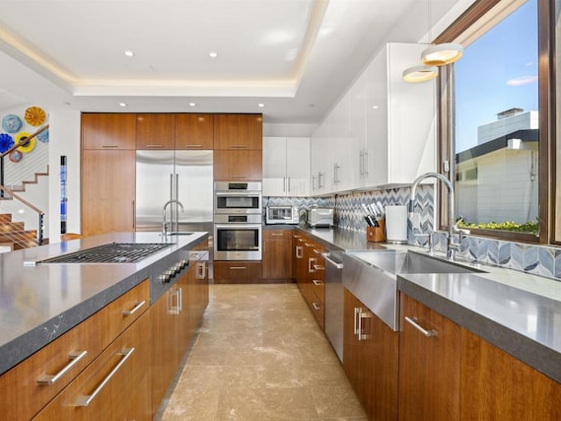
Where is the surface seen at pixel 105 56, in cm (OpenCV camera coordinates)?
(-185, -163, 333)

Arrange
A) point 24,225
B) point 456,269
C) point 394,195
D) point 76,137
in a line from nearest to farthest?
point 456,269 < point 394,195 < point 76,137 < point 24,225

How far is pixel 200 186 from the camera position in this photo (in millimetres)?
4676

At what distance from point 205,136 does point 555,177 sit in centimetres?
409

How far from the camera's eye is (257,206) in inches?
188

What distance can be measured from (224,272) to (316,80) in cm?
293

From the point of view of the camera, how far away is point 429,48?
60.9 inches

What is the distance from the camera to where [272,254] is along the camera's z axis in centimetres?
485

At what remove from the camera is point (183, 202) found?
4666mm

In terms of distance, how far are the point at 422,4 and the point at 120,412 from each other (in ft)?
8.97

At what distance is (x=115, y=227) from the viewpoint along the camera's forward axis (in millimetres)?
4615

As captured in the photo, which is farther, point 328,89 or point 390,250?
point 328,89

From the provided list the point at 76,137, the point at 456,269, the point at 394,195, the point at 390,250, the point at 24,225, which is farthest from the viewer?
the point at 24,225

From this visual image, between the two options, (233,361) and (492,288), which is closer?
(492,288)

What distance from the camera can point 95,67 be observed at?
11.8 feet

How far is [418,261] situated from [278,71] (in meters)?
2.76

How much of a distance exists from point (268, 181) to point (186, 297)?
122 inches

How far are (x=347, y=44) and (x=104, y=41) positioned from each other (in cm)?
231

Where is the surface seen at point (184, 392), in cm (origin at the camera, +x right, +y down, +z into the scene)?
(-60, 115, 199)

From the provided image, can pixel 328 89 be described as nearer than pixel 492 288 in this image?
No

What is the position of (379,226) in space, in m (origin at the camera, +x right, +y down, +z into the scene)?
(0.85, 0.14, 2.79)

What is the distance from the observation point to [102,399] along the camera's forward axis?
0.99 metres

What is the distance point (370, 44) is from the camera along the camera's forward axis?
2667 millimetres
